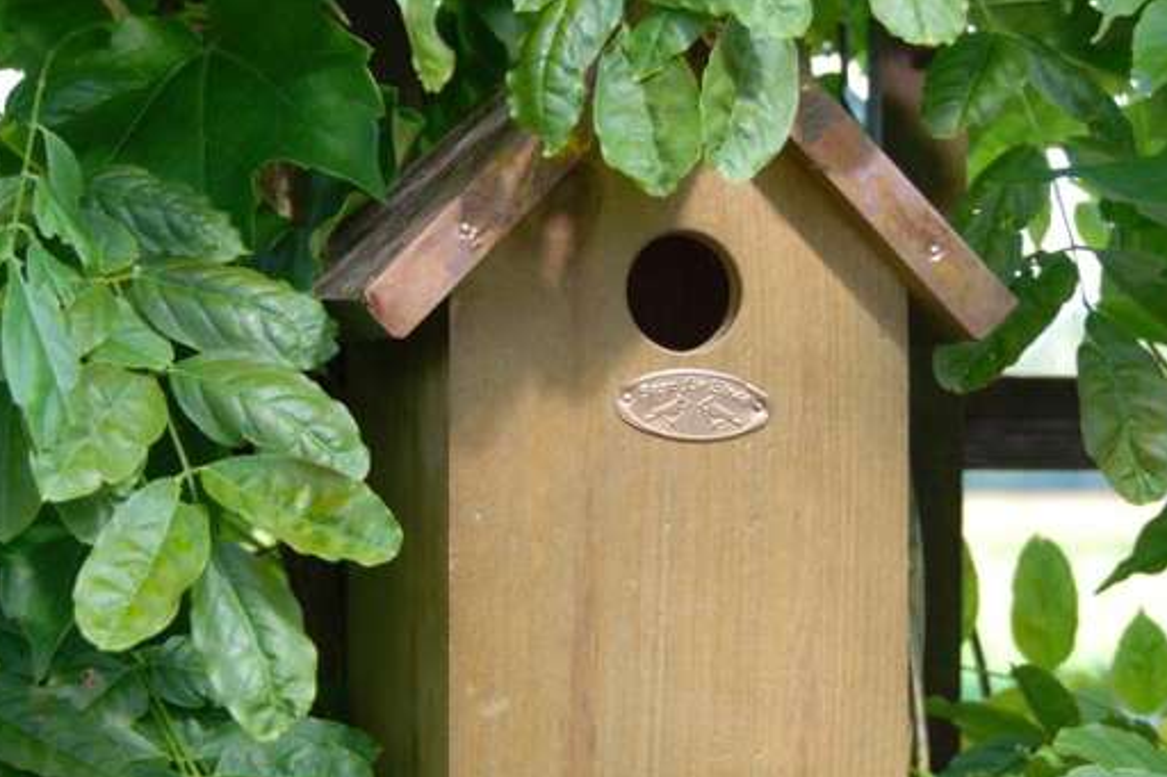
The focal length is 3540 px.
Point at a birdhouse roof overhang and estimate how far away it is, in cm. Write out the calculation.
Position in the image: (523, 174)
Endpoints: (358, 222), (947, 222)
Span in pixels = 947 - 358 = 589 px
Physical span: about 16.4 cm
Distance from the camera = focal length * physical span / span in pixels = 3540 * 16.4 / 589 = 98.6 cm
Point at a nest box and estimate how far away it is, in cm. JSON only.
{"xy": [659, 627], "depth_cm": 99.9}
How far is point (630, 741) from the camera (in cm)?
99.8
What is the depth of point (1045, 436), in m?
1.353
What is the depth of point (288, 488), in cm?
92.2
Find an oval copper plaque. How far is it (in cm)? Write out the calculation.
Position in the image: (691, 404)
Endpoints: (616, 399), (766, 409)
Span in pixels = sqrt((766 - 616)^2 + (409 - 399)^2) = 150 px
Physical span: about 4.3 cm
Distance from the camera = focal length * physical span / span in pixels = 3540 * 4.3 / 150 = 101.5 cm
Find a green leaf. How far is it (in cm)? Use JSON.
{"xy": [258, 87], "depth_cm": 98.2}
